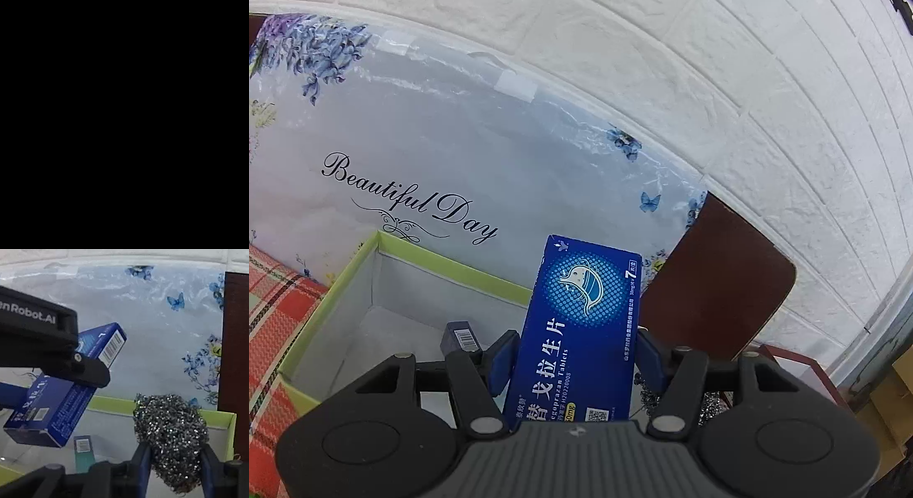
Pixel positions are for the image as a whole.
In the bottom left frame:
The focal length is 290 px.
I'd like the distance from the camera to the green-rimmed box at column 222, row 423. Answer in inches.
Roughly 11.5 in from the viewpoint.
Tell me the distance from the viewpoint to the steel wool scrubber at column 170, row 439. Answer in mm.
I'd say 129 mm.
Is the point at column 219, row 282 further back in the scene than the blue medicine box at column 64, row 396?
yes
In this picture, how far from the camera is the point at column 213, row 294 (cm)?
The camera is 27.4 cm from the point at column 213, row 294.
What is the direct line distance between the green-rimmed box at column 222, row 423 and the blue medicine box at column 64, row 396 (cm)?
18.7 cm or so.
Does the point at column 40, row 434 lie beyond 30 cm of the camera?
no
